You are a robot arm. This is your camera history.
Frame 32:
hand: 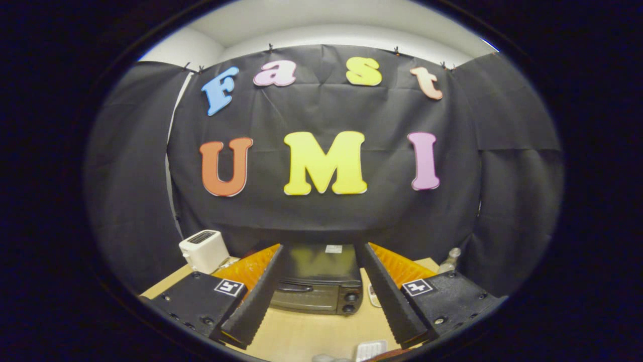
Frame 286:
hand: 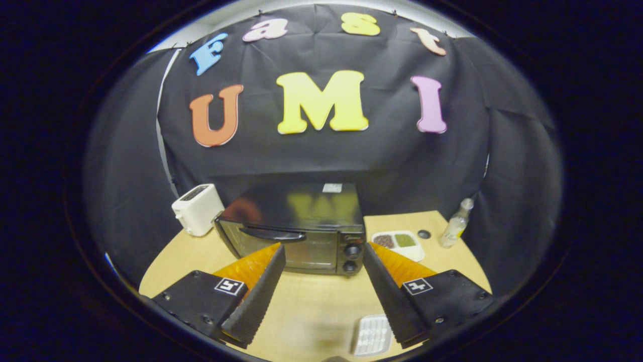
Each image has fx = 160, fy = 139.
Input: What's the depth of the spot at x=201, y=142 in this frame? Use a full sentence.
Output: From the lens, the spot at x=201, y=142 is about 57.7 cm away.
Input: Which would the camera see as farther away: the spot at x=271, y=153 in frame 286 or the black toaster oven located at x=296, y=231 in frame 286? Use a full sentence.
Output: Looking at the spot at x=271, y=153 in frame 286 and the black toaster oven located at x=296, y=231 in frame 286, the one further back is the spot at x=271, y=153 in frame 286.
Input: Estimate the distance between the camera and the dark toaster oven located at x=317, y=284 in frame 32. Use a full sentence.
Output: In camera coordinates, the dark toaster oven located at x=317, y=284 in frame 32 has a depth of 28.7 cm.
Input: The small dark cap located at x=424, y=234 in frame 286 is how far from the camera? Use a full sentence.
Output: The image puts the small dark cap located at x=424, y=234 in frame 286 at a depth of 46.7 cm.
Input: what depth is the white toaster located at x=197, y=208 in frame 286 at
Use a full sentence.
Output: The camera's distance to the white toaster located at x=197, y=208 in frame 286 comes out to 44.7 cm.
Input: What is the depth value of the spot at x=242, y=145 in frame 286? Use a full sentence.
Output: From where the picture was taken, the spot at x=242, y=145 in frame 286 is about 61.0 cm away.
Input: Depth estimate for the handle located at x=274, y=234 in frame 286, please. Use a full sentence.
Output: The image puts the handle located at x=274, y=234 in frame 286 at a depth of 27.9 cm.
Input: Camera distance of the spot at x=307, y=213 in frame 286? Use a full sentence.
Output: The range from the camera to the spot at x=307, y=213 in frame 286 is 32.8 cm.
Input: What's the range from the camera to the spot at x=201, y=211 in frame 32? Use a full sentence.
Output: The spot at x=201, y=211 in frame 32 lies at roughly 64.7 cm from the camera.
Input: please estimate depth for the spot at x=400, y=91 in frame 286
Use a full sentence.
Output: Looking through the camera, the spot at x=400, y=91 in frame 286 is about 51.2 cm away.
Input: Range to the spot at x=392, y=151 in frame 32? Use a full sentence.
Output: The depth of the spot at x=392, y=151 in frame 32 is 66.6 cm.
